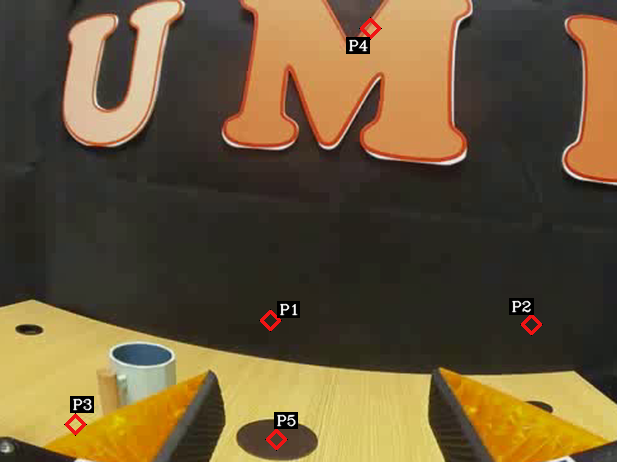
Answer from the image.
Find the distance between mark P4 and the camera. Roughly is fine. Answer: 0.53 m.
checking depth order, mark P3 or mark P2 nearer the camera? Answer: Mark P3.
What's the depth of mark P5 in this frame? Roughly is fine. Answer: 0.42 m.
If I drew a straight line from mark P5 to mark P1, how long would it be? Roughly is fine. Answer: 0.26 m.
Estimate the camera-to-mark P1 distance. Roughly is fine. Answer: 0.65 m.
